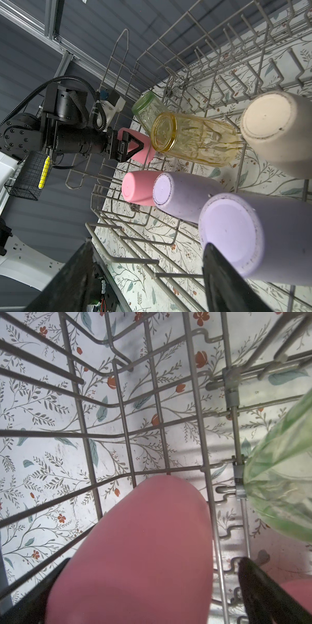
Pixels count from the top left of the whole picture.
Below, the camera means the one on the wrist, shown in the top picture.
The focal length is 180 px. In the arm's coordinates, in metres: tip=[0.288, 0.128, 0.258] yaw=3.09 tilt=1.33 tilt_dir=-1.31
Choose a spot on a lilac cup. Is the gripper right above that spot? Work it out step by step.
Lilac cup: at (272, 237)
Spot straight below the gripper: (304, 282)
Error right in the image ~ 0.037 m, ignoring height (the point only appears left of the landing spot because of the viewpoint)
Error up in the image ~ 0.012 m
Image right, in the arm's axes = (cos(yaw), sin(yaw)) = (cos(3.09), sin(3.09)) = (-0.999, 0.052)
Image up, in the arm's axes = (-sin(yaw), cos(yaw)) = (-0.052, -0.999)
Move = error right * image right + error up * image up = 0.037 * (-0.999, 0.052) + 0.012 * (-0.052, -0.999) = (-0.038, -0.010) m
Target = tip + move = (0.288, 0.128) + (-0.038, -0.010) = (0.250, 0.118) m
Length of the move = sqrt((-0.038)**2 + (-0.010)**2) = 0.039 m
Lined up (within 0.02 m)? 0.039 >= 0.02, so no
